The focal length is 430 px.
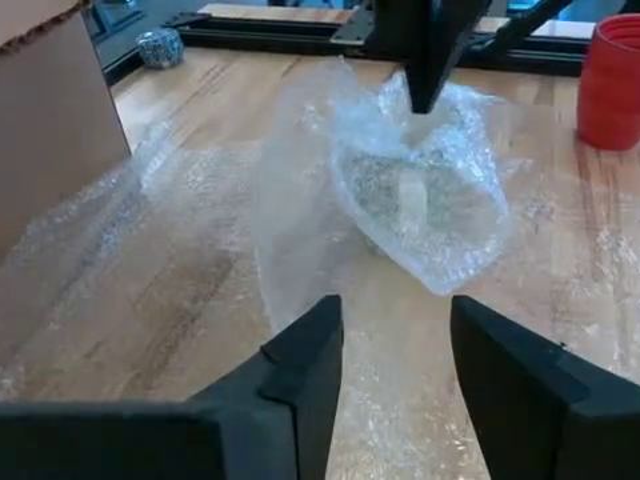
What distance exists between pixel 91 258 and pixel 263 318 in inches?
6.95

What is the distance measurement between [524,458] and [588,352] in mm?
252

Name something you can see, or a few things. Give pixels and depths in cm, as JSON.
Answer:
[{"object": "red mug", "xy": [636, 78], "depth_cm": 34.5}]

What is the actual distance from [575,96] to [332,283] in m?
0.38

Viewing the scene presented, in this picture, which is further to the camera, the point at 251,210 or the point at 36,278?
the point at 251,210

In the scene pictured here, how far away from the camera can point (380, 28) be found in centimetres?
21.8

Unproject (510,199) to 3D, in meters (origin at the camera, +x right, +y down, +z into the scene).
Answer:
(0.173, -0.037, 0.378)

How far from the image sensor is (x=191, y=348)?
0.32m

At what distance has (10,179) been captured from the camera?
0.31 metres

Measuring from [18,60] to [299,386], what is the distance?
327 millimetres

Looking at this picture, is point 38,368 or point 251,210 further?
point 251,210

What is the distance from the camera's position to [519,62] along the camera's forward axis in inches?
20.82

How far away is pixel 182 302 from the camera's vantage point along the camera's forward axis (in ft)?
1.14

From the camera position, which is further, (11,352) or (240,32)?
(240,32)

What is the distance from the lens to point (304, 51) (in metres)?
0.64

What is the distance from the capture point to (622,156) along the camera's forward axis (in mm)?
397

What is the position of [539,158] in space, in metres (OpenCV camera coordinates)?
(0.220, -0.082, 0.413)

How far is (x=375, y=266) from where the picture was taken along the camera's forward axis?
34.5 centimetres
